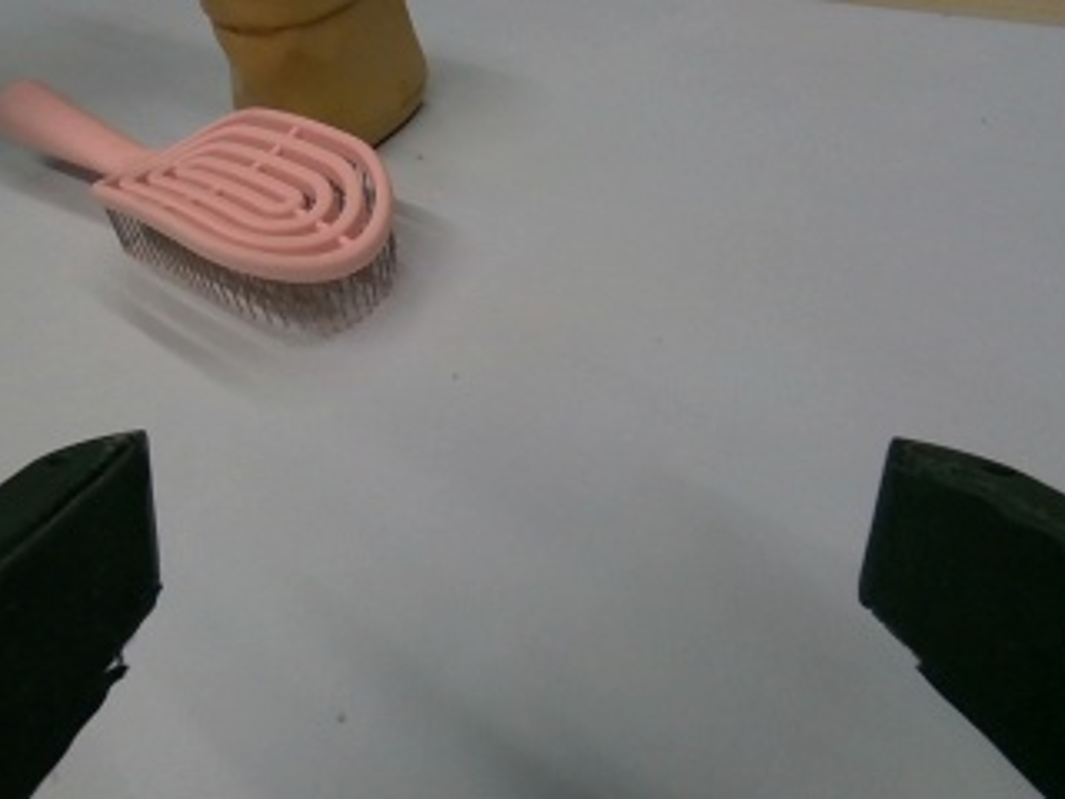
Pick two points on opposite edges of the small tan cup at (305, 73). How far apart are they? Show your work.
Real span ≈ 8.0 cm
Opposite edges: (231, 73), (424, 73)
Span in pixels = 424 - 231 = 193 px
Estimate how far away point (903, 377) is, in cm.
19.0
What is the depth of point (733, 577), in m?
0.162
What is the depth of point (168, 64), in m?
0.402
